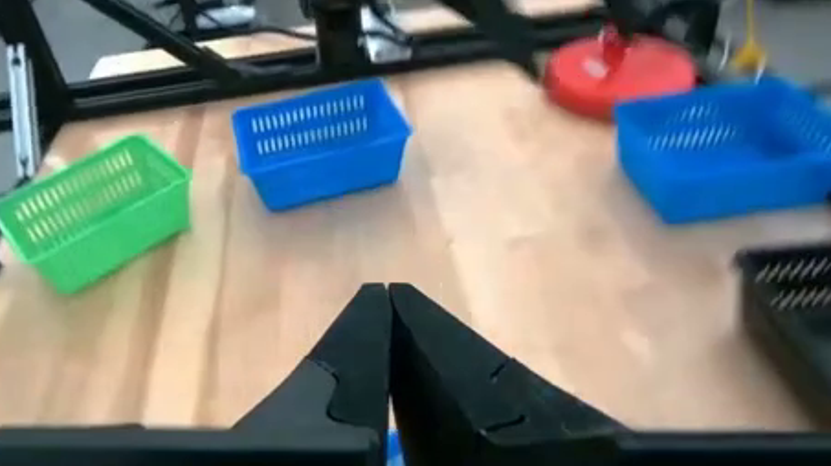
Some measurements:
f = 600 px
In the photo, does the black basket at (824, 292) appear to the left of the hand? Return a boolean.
false
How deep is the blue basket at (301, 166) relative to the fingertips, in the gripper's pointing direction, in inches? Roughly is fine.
15
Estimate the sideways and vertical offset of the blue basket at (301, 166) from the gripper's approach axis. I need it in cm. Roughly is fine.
left 3 and down 9
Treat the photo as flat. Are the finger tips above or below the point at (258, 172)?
below
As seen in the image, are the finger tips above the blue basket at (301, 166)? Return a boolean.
false
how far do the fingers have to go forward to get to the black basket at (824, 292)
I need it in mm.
237
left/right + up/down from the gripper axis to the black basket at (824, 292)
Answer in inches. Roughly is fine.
right 12 and down 5
